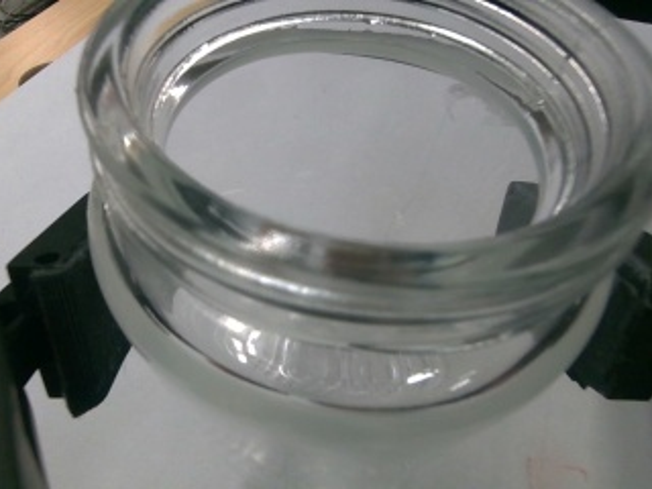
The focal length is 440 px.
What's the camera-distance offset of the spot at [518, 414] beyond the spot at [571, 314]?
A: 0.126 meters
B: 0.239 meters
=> A
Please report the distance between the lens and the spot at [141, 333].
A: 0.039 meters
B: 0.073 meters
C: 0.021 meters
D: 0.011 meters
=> B
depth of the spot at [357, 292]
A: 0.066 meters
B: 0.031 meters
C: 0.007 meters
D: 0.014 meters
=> A
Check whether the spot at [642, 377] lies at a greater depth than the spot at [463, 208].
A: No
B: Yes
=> A
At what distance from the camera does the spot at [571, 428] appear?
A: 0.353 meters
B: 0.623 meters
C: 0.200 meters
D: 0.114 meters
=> C
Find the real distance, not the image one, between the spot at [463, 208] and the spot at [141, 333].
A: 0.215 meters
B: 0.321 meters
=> A
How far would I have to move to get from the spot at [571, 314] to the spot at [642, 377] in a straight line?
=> 0.019 meters
